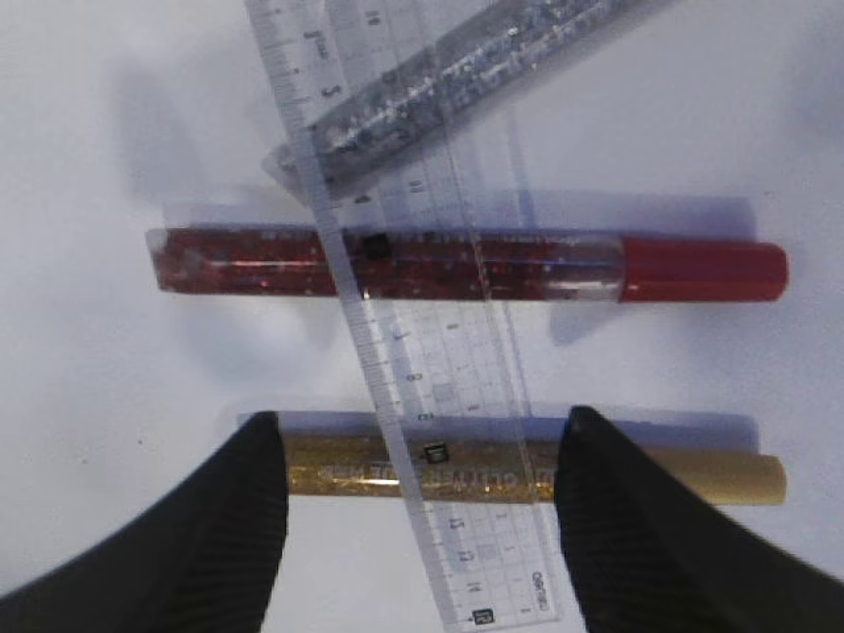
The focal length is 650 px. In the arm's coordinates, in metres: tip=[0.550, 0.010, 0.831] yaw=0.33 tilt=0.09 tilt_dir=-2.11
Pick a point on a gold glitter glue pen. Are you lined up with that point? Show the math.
Gold glitter glue pen: pixel (528, 472)
Spot straight below the gripper: (423, 350)
Error right in the image ~ 0.026 m
Error up in the image ~ -0.030 m
Image right, in the arm's axes = (cos(yaw), sin(yaw)) = (cos(0.33), sin(0.33)) = (0.946, 0.324)
Image up, in the arm's axes = (-sin(yaw), cos(yaw)) = (-0.324, 0.946)
Move = error right * image right + error up * image up = 0.026 * (0.946, 0.324) + (-0.030) * (-0.324, 0.946) = (0.034, -0.020) m
New position = tip + move = (0.550, 0.010) + (0.034, -0.020) = (0.584, -0.010) m
Length of the move = sqrt(0.034**2 + (-0.020)**2) = 0.039 m
Lined up (within 0.02 m)? 0.039 >= 0.02, so no
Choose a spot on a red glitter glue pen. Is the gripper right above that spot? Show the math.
Red glitter glue pen: pixel (462, 264)
Spot straight below the gripper: (423, 350)
Error right in the image ~ 0.008 m
Error up in the image ~ 0.023 m
Image right, in the arm's axes = (cos(yaw), sin(yaw)) = (cos(0.33), sin(0.33)) = (0.946, 0.324)
Image up, in the arm's axes = (-sin(yaw), cos(yaw)) = (-0.324, 0.946)
Move = error right * image right + error up * image up = 0.008 * (0.946, 0.324) + 0.023 * (-0.324, 0.946) = (0.000, 0.024) m
New position = tip + move = (0.550, 0.010) + (0.000, 0.024) = (0.550, 0.034) m
Length of the move = sqrt(0.000**2 + 0.024**2) = 0.024 m
Lined up (within 0.02 m)? 0.024 >= 0.02, so no
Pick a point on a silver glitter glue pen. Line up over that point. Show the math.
Silver glitter glue pen: pixel (462, 73)
Spot straight below the gripper: (423, 350)
Error right in the image ~ 0.006 m
Error up in the image ~ 0.059 m
Image right, in the arm's axes = (cos(yaw), sin(yaw)) = (cos(0.33), sin(0.33)) = (0.946, 0.324)
Image up, in the arm's axes = (-sin(yaw), cos(yaw)) = (-0.324, 0.946)
Move = error right * image right + error up * image up = 0.006 * (0.946, 0.324) + 0.059 * (-0.324, 0.946) = (-0.013, 0.058) m
New position = tip + move = (0.550, 0.010) + (-0.013, 0.058) = (0.537, 0.068) m
Length of the move = sqrt((-0.013)**2 + 0.058**2) = 0.059 m
Already lined up (within 0.02 m)? 0.059 >= 0.02, so no
